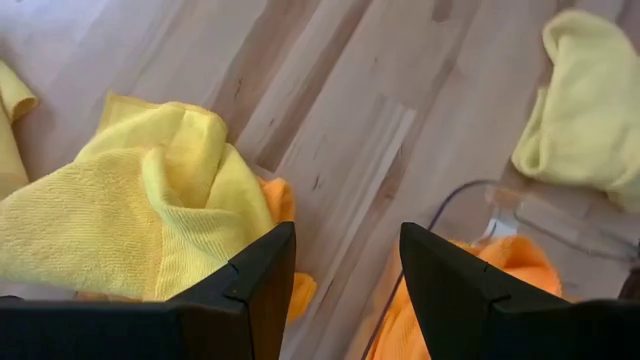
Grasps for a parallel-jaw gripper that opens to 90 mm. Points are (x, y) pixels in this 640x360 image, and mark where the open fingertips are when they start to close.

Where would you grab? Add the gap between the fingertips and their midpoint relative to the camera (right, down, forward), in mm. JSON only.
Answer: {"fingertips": [[273, 306], [334, 277]], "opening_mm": 56, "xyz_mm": [-15, 91, 271]}

